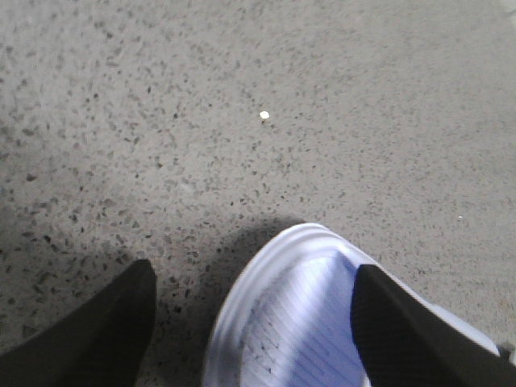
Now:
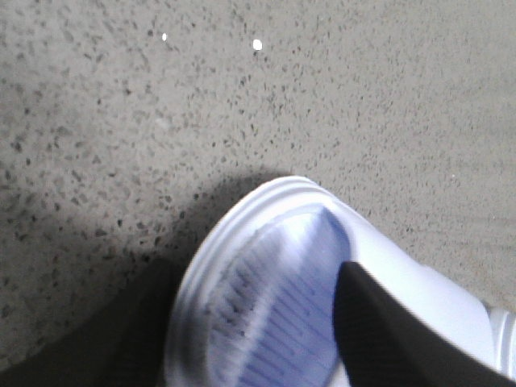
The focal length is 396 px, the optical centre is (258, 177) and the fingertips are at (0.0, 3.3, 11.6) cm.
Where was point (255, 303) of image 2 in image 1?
[279, 341]
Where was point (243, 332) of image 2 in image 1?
[270, 369]
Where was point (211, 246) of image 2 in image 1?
[239, 291]
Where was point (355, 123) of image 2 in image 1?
[358, 174]
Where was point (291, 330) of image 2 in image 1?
[314, 370]
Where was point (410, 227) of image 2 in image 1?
[422, 270]
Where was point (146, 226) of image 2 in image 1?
[177, 280]
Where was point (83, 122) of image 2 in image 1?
[125, 193]
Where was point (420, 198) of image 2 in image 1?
[429, 241]
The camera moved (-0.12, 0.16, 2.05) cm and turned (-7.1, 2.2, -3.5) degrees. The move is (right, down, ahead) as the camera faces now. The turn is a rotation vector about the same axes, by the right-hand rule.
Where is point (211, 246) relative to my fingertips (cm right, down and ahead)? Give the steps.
In image 1: (239, 291)
Lens distortion: small
Without the rotation = (239, 291) rotated by (7.1, -2.2, 3.5) degrees = (219, 238)
Disparity in x = 219 − 211 = 8 px, too small to triangulate
Estimated depth ≈ 11.4 cm
Right of the camera = (x − centre x) × depth ÷ focal length = (211 − 258) × 11.4 ÷ 396 = -1.4 cm
Down from the camera = (y − centre y) × depth ÷ focal length = (246 − 177) × 11.4 ÷ 396 = 2.0 cm
Offset = (right, down, depth) − fingertips = (-1.4, 2.0, 11.4) − (0.0, 3.3, 11.6) = (-1.4, -1.3, -0.2) cm
Is that point where the fingertips would close? maybe
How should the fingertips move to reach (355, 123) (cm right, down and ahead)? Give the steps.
In image 1: (358, 174)
Lens distortion: small, but the parallax is too slight for a reliable depth
Estimated depth ≈ 20.6 cm
Right of the camera = (x − centre x) × depth ÷ focal length = (355 − 258) × 20.6 ÷ 396 = 5.0 cm
Down from the camera = (y − centre y) × depth ÷ focal length = (123 − 177) × 20.6 ÷ 396 = -2.8 cm
Offset = (right, down, depth) − fingertips = (5.0, -2.8, 20.6) − (0.0, 3.3, 11.6) = (5.0, -6.1, 9.0) cm
Is that point where the fingertips would close? no
